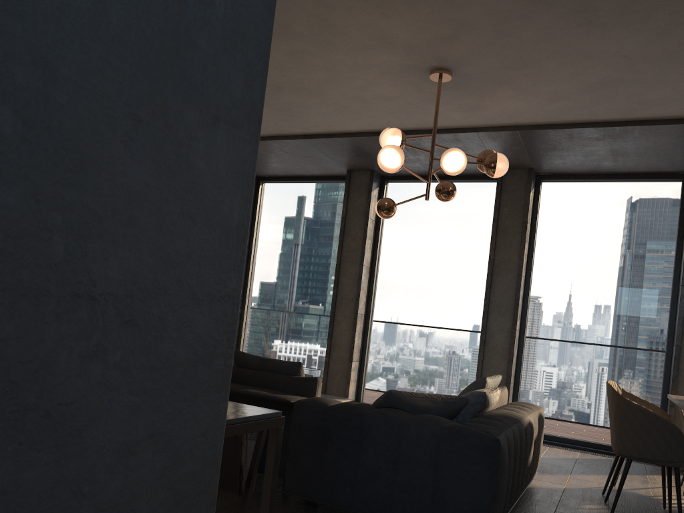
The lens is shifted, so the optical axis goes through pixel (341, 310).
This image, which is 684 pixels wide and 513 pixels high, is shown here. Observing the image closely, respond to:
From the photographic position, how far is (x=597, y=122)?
17.0 feet

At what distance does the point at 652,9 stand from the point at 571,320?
12.1 ft

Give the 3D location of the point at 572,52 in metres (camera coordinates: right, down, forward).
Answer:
(1.58, -1.77, 4.05)

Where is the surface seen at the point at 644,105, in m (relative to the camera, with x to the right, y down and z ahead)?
(2.44, -1.65, 4.75)

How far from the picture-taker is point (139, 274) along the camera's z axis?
645 millimetres

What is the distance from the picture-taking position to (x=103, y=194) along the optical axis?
1.94 feet

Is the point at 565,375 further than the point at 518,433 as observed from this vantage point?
Yes

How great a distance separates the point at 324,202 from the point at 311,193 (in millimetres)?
238

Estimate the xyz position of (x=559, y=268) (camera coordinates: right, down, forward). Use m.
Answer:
(2.44, -0.48, 6.62)

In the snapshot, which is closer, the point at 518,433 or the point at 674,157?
the point at 518,433

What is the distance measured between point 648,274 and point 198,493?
21.3 feet

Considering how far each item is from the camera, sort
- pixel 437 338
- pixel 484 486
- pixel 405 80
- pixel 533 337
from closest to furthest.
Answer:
pixel 484 486 < pixel 405 80 < pixel 533 337 < pixel 437 338

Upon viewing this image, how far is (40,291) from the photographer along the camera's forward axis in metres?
0.54

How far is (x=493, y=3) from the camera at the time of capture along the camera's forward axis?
3.58 m

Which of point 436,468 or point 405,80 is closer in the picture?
point 436,468

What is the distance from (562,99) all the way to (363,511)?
145 inches

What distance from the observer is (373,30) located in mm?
4056

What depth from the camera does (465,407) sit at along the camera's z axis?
3.37 m

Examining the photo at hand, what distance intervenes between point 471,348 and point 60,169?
22.0 feet

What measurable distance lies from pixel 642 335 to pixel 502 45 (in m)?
3.65

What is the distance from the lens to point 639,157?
19.1ft

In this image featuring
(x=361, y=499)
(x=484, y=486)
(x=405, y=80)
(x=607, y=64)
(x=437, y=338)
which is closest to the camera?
(x=484, y=486)

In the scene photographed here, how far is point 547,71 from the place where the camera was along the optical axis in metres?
4.36
